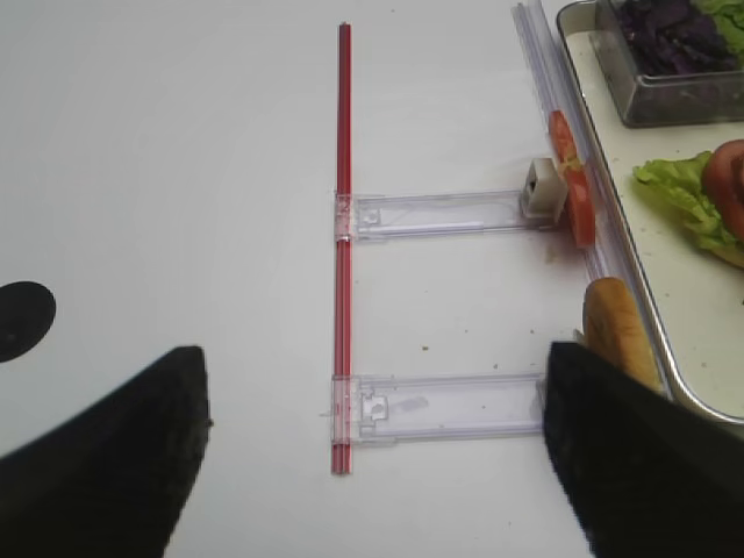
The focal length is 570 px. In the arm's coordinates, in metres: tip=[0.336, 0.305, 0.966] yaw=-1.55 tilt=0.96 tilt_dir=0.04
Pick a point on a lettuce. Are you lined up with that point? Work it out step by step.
Lettuce: at (672, 183)
Where the gripper would land if lowered straight down: (383, 530)
Error right in the image: about 0.197 m
Error up in the image: about 0.207 m
Image right, in the arm's axes = (cos(yaw), sin(yaw)) = (cos(-1.55), sin(-1.55)) = (0.021, -1.000)
Image up, in the arm's axes = (-sin(yaw), cos(yaw)) = (1.000, 0.021)
Move = error right * image right + error up * image up = 0.197 * (0.021, -1.000) + 0.207 * (1.000, 0.021) = (0.211, -0.193) m
Goal = tip + move = (0.336, 0.305) + (0.211, -0.193) = (0.547, 0.112) m
Length of the move = sqrt(0.211^2 + (-0.193)^2) = 0.286 m
Lined up (within 0.02 m)? 0.286 >= 0.02, so no
